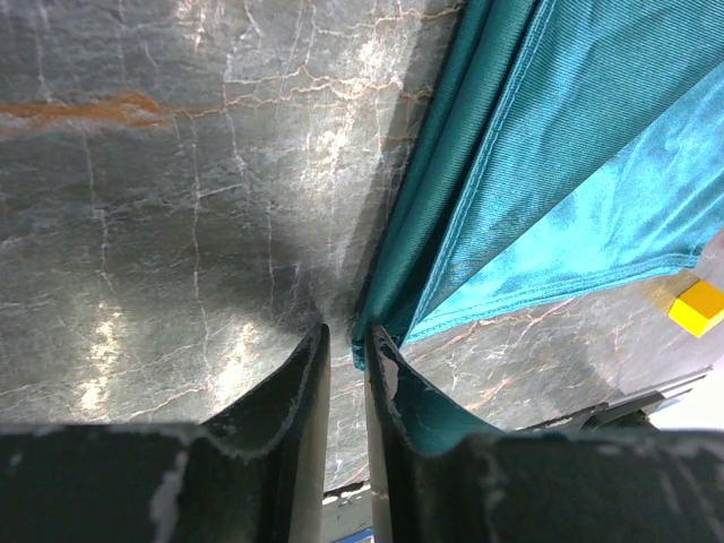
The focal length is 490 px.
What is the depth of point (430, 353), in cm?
20.0
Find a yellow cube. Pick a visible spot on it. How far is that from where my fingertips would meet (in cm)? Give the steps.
Where the fingertips would meet: pixel (345, 334), depth ~ 14.9 cm
Yellow cube: pixel (701, 306), depth ~ 34.3 cm
Forward = object depth - fingertip depth = 34.3 - 14.9 = 19.4 cm
Right of the fingertips ~ 25.0 cm
Down from the fingertips ~ 0.5 cm
Straight-line distance = sqrt(forward**2 + right**2 + down**2) = sqrt(19.4**2 + 25.0**2 + 0.5**2) = 31.6 cm
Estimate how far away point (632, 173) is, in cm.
18.9
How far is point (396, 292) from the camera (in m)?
0.15
